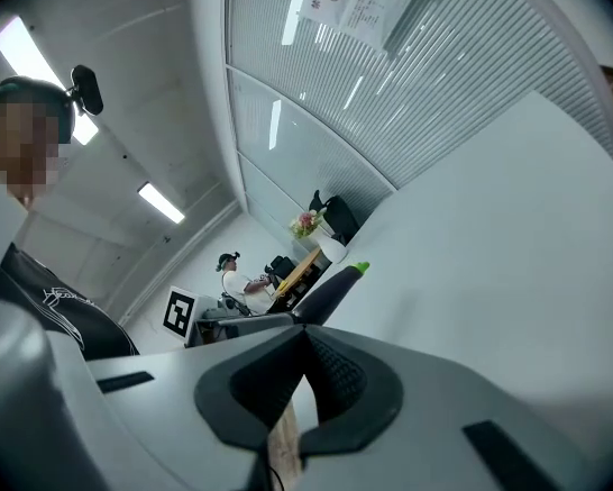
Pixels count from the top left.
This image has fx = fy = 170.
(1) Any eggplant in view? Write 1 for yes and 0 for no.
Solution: 1
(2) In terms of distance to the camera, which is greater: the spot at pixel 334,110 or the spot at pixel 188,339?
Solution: The spot at pixel 334,110
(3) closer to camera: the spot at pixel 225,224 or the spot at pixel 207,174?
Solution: The spot at pixel 207,174
